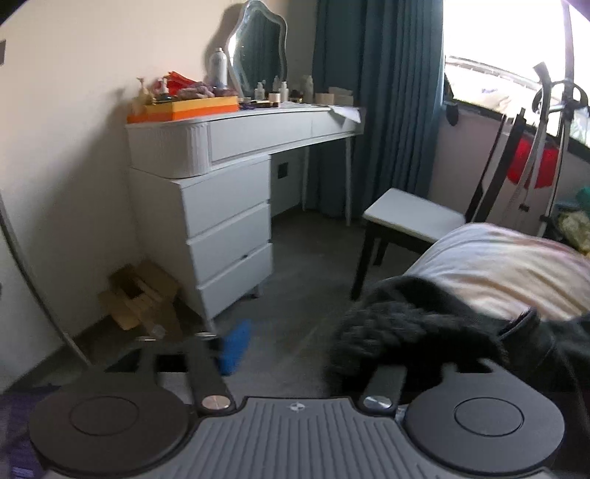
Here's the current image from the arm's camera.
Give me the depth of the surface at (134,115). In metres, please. 0.784 m.
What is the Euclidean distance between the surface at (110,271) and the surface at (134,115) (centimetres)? 65.5 cm.
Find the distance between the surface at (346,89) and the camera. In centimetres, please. 151.1 cm.
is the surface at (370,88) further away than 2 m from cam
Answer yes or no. No.
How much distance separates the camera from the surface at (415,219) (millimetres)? 1034 mm.
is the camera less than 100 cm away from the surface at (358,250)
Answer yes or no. No.
